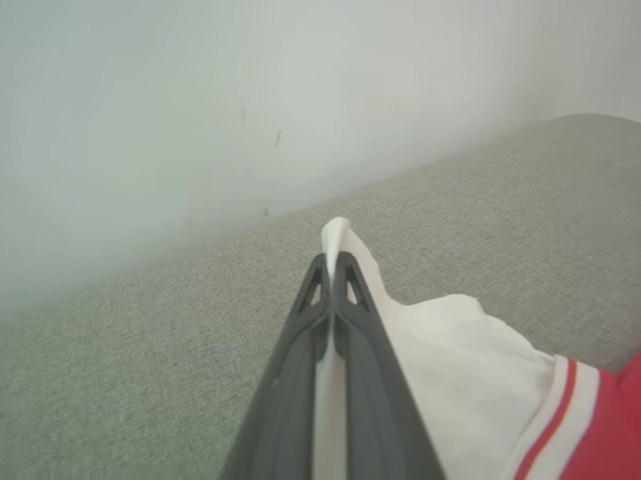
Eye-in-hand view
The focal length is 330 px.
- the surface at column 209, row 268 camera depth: 19.1 centimetres
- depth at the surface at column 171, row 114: 31.5 centimetres
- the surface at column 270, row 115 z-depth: 36.8 centimetres
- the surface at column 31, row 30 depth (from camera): 23.4 centimetres
